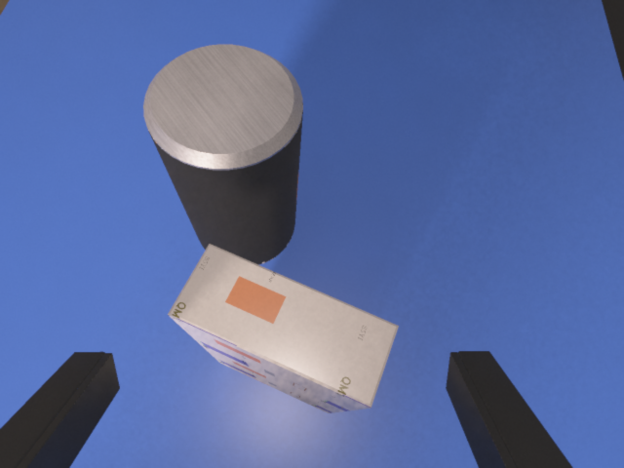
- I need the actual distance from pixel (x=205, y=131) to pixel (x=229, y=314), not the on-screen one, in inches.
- 3in
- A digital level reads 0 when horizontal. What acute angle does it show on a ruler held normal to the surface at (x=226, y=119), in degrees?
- 90°
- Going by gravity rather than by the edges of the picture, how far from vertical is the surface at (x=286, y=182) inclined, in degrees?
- 0°
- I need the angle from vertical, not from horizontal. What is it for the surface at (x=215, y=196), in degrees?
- 0°
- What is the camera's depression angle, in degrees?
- 66°
